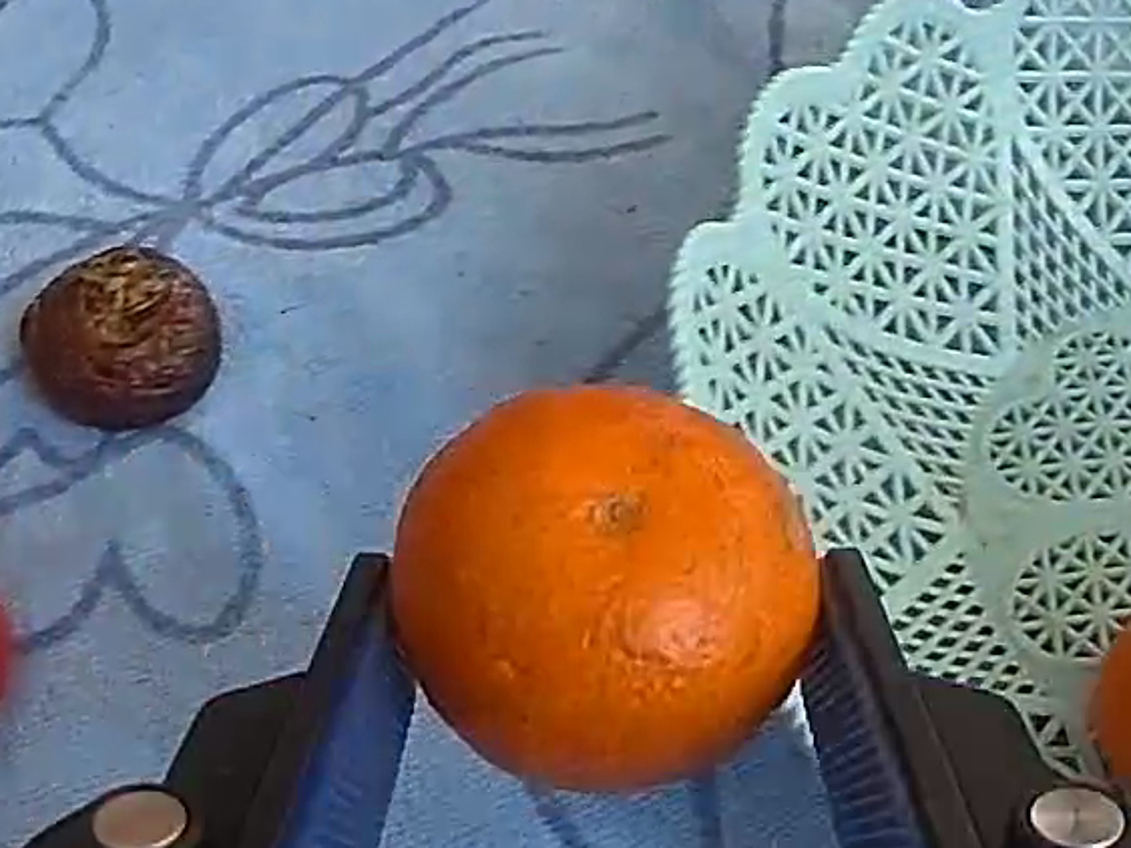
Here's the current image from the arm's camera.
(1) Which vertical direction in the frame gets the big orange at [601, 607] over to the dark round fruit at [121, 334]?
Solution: up
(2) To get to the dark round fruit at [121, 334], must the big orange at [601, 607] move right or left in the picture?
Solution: left
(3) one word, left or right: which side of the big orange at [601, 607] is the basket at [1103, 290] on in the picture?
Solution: right
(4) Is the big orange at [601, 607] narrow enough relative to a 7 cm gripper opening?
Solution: Yep
